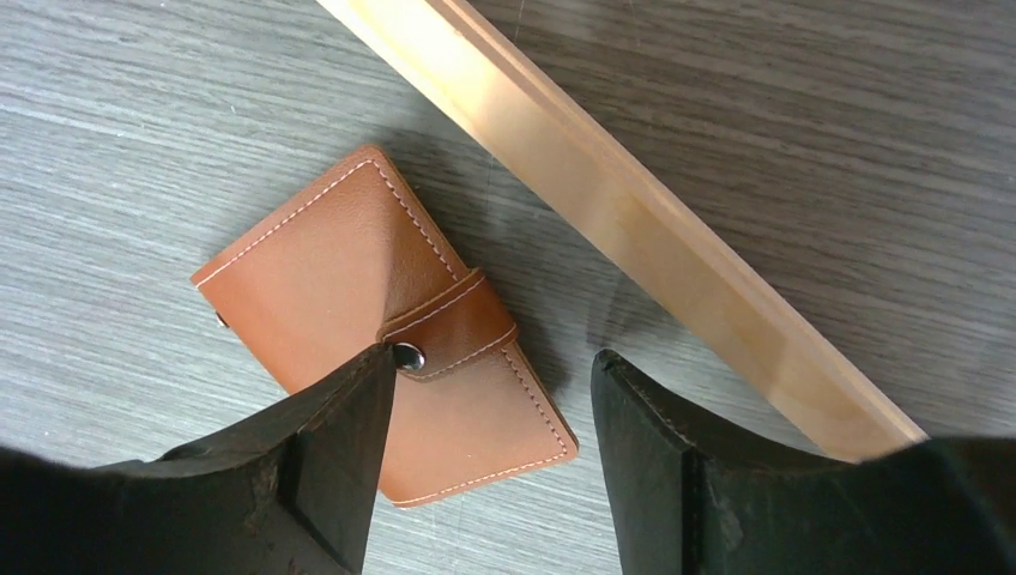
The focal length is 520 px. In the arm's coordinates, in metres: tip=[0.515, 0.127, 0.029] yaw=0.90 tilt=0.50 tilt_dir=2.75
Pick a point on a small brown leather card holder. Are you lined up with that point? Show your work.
Small brown leather card holder: pixel (344, 276)
Going straight down, the gripper lands at: (491, 356)
Error right in the image ≈ -0.041 m
Error up in the image ≈ 0.024 m
Image right, in the arm's axes = (cos(yaw), sin(yaw)) = (cos(0.90), sin(0.90)) = (0.622, 0.783)
Image up, in the arm's axes = (-sin(yaw), cos(yaw)) = (-0.783, 0.622)
Move = error right × image right + error up × image up = -0.041 × (0.622, 0.783) + 0.024 × (-0.783, 0.622) = (-0.044, -0.017) m
Goal = tip + move = (0.515, 0.127) + (-0.044, -0.017) = (0.471, 0.110) m
Distance to move = √((-0.044)² + (-0.017)²) = 0.047 m
Lined up (within 0.02 m)? 0.047 ≥ 0.02, so no
